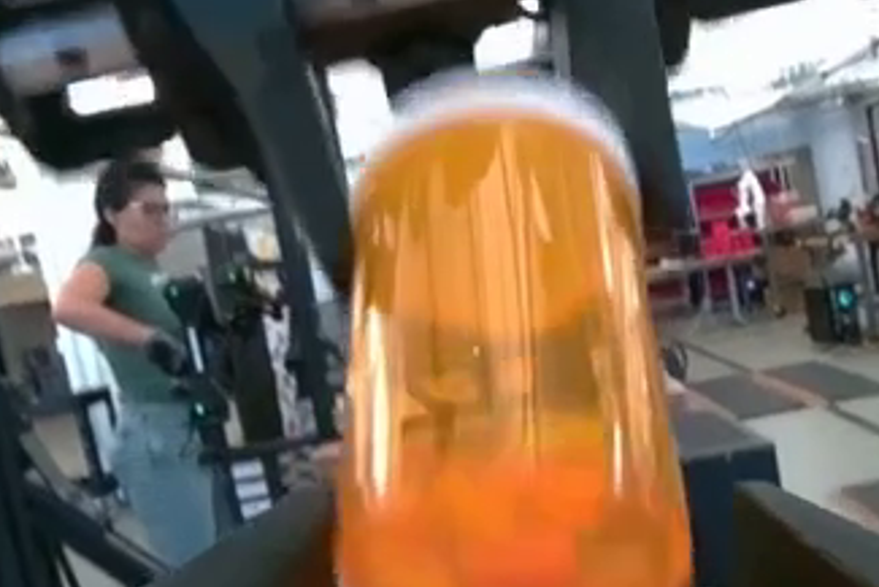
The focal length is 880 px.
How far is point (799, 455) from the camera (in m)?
3.921
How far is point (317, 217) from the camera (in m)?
0.133
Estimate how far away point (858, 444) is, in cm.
390.8
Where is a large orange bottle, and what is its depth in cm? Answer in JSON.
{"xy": [512, 545], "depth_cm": 9.1}
